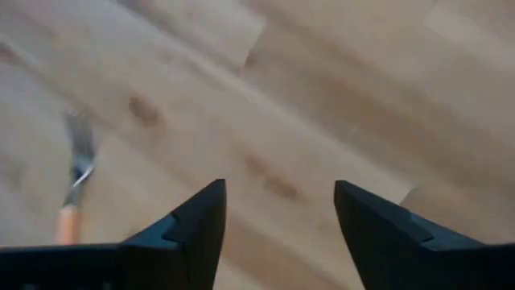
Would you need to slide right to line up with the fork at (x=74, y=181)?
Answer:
No.
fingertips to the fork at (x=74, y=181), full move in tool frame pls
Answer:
Left by 7.4 inches, down by 2.5 inches and forward by 4.8 inches.
